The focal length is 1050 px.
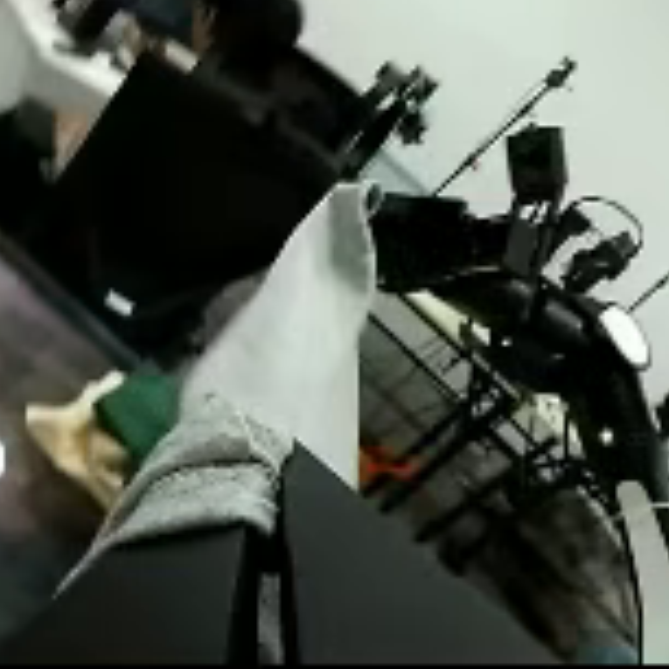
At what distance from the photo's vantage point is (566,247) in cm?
343.6

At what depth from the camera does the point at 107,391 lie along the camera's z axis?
3.858 ft

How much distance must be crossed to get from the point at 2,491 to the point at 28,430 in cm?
10.5

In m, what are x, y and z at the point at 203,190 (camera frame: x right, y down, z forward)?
(-0.230, -0.253, 1.826)

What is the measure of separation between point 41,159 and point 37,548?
1.18m

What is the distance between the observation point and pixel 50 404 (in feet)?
3.60

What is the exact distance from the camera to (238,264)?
191.3 centimetres

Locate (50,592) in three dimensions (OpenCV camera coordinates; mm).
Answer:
(-244, 223, 894)

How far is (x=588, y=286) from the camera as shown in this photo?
275.2cm

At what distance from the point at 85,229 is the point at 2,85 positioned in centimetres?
73.0

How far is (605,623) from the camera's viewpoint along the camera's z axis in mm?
4043

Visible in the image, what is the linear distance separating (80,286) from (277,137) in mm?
454

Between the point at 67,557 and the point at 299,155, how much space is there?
995mm

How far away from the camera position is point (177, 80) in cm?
171.2

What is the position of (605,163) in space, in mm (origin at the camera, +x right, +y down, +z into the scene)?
(1146, -724, 4517)

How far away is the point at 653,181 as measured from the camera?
14.737 feet

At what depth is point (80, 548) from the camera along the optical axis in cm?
96.5
